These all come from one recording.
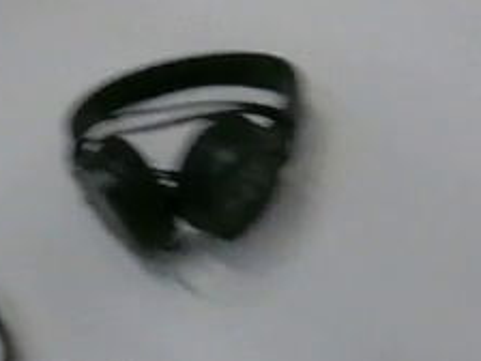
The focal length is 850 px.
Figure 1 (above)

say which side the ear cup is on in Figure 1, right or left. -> Left.
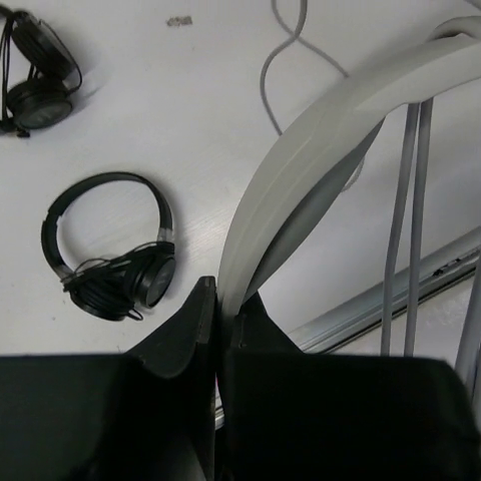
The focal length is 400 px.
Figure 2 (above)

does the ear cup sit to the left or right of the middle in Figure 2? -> Left.
